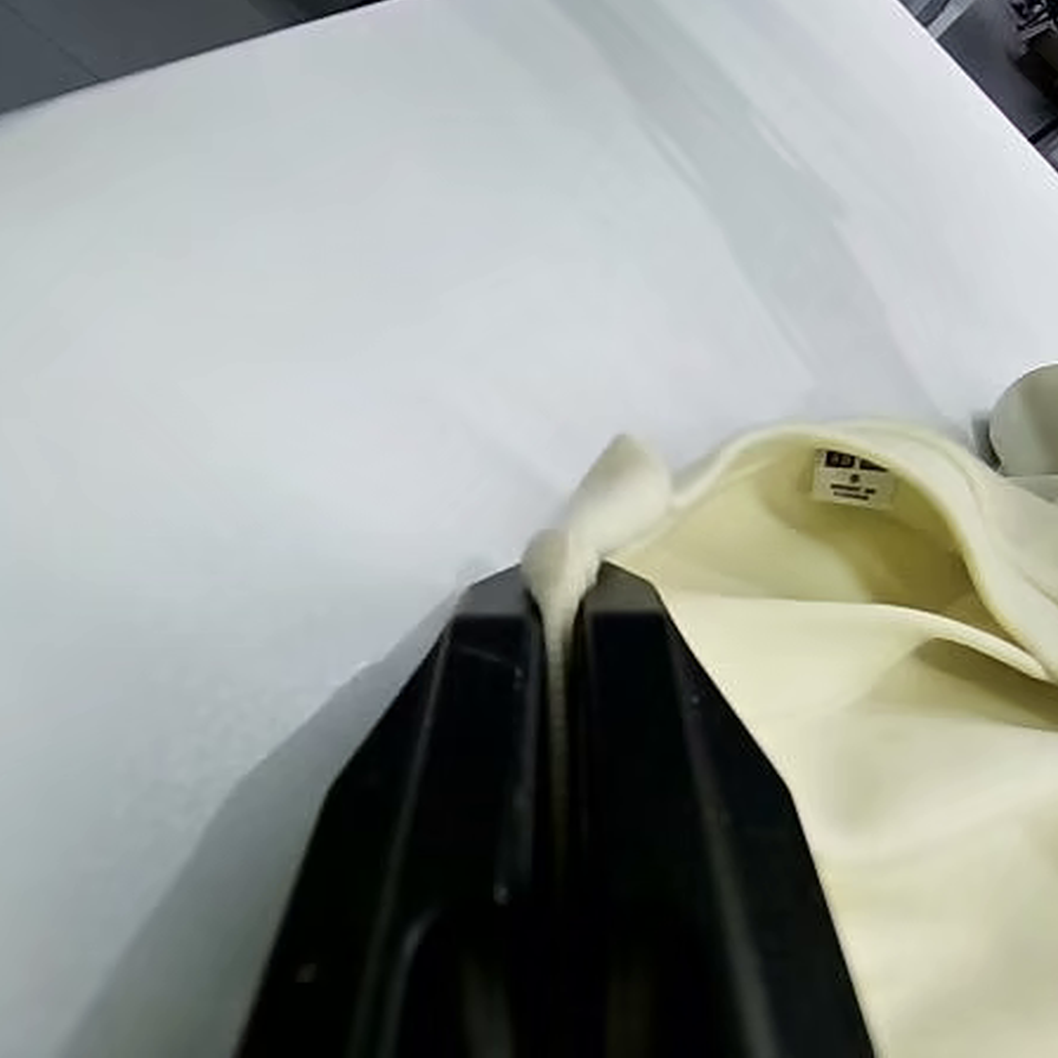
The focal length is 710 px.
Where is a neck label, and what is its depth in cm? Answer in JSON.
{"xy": [844, 478], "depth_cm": 13.2}
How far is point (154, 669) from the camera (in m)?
0.089
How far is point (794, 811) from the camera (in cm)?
6.3
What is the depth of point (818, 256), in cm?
25.4
